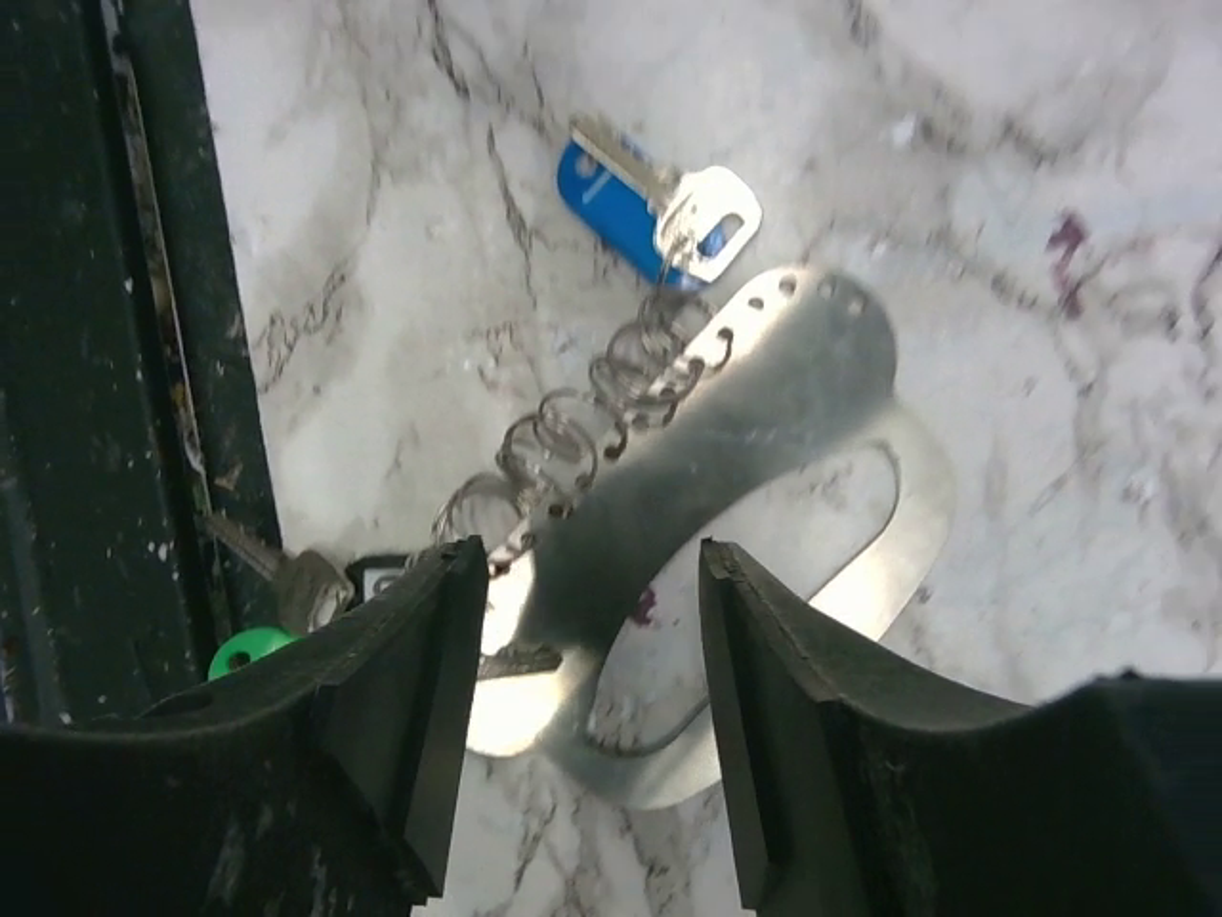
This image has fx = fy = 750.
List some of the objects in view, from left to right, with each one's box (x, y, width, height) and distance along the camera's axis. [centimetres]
1. silver key: [204, 514, 151, 122]; 19.6 cm
2. silver key: [477, 644, 86, 36]; 19.3 cm
3. blue key tag: [558, 138, 168, 152]; 18.6 cm
4. silver key: [571, 117, 191, 166]; 18.4 cm

